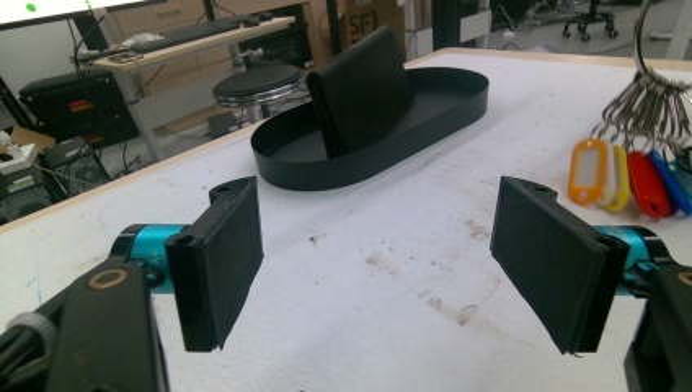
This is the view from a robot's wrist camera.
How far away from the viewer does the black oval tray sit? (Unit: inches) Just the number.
15.9
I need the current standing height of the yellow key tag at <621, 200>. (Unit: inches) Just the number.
1.0
